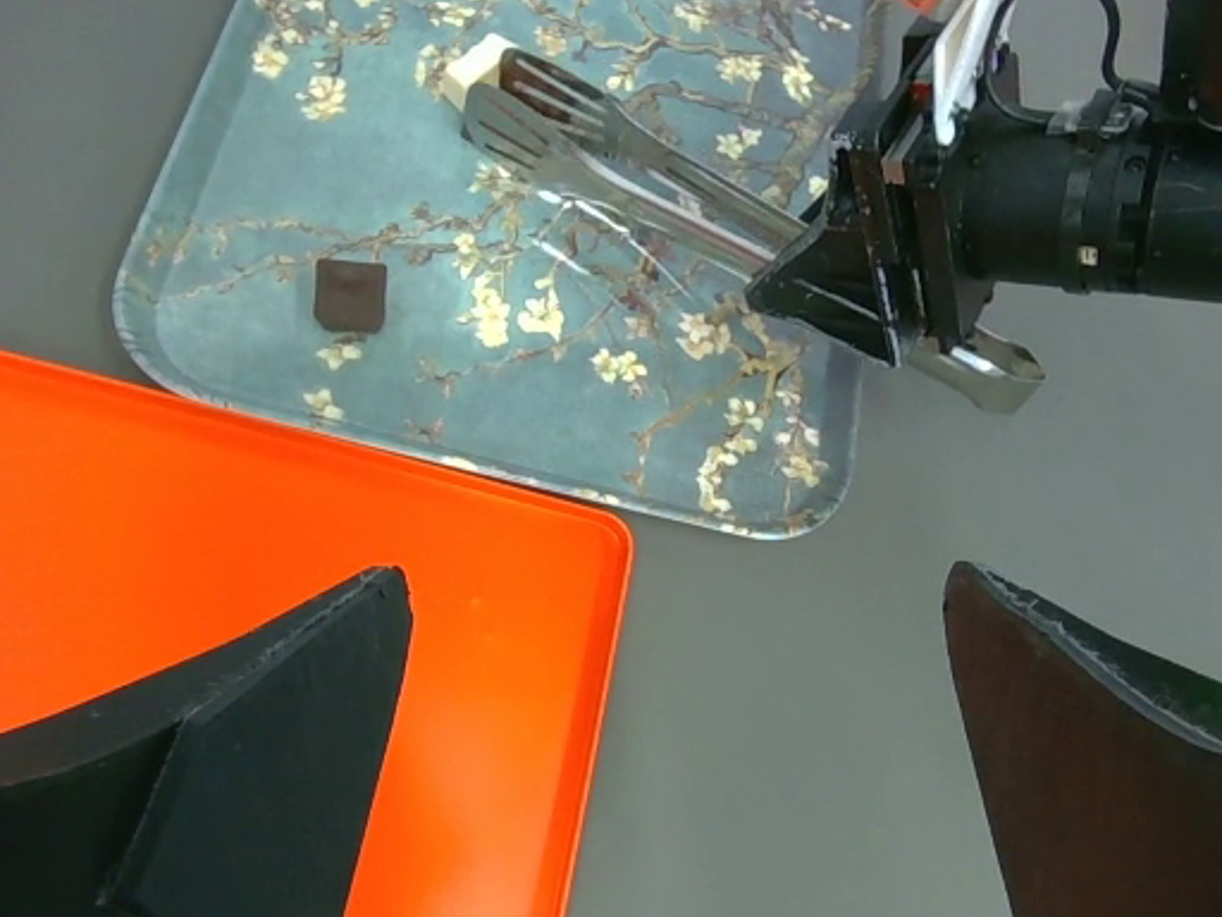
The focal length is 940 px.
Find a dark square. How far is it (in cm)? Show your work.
Position in the image: (352, 287)
Edges: (350, 261), (350, 333)
Apparent size = 333 - 261 = 72 px
Real size: about 2.9 cm
Distance from the camera = focal length * real size / apparent size = 940 * 2.9 / 72 = 37.9 cm
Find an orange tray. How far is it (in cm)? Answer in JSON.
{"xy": [156, 524], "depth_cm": 33.7}
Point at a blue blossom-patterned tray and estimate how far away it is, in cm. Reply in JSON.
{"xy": [557, 352], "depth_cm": 40.5}
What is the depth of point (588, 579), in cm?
37.9
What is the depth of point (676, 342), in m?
0.423
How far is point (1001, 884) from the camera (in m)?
0.390
